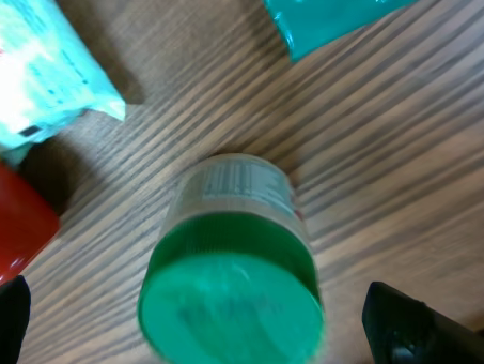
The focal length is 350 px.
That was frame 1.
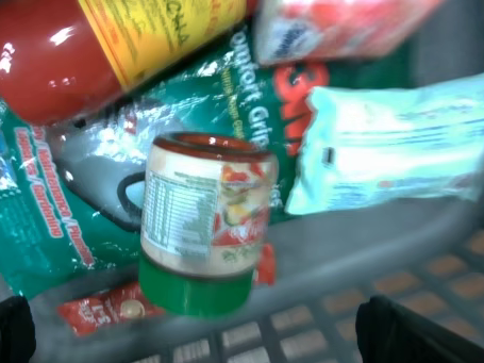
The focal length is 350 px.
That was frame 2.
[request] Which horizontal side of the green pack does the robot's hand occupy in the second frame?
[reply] Right.
